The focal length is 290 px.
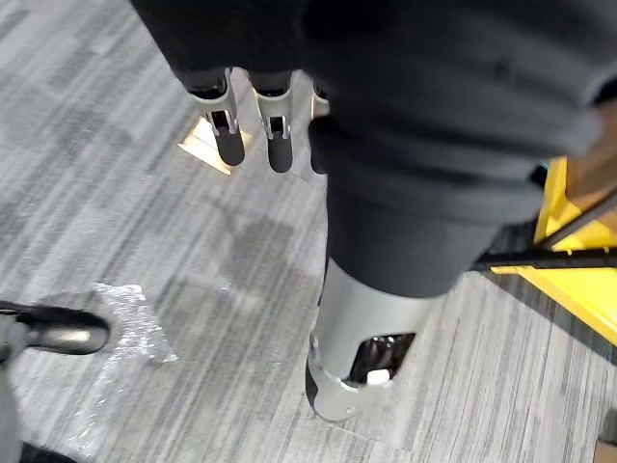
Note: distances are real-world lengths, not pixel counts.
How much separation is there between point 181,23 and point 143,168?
61.4 cm

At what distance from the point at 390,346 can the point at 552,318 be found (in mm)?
1206

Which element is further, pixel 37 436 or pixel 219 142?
pixel 37 436

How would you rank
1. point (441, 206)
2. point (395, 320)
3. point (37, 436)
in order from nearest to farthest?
point (441, 206) → point (395, 320) → point (37, 436)

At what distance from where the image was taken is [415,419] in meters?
0.670

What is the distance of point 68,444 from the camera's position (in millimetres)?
476

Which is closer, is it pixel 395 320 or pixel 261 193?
pixel 395 320

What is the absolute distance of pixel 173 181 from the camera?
1.972ft

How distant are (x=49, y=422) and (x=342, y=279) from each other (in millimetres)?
663

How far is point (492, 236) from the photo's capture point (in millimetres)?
67

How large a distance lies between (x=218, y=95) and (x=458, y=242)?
12.3cm

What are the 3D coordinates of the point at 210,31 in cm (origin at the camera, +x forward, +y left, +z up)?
(7.2, 2.6, 5.2)

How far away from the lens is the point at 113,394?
0.508m

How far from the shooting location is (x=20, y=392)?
0.470m

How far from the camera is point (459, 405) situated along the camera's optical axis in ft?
2.390

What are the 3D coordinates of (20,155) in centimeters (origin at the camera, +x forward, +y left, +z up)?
(53.8, 55.1, 15.5)

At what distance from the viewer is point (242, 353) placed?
576mm

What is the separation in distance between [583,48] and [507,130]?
0.57 inches

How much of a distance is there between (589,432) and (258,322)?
48.59 inches

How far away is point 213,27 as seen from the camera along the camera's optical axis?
0.071 meters

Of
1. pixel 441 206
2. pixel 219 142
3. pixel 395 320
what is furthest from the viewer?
pixel 219 142

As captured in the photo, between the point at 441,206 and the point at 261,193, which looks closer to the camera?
the point at 441,206

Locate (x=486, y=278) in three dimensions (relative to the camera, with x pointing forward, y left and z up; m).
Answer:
(0.855, -0.494, -0.113)
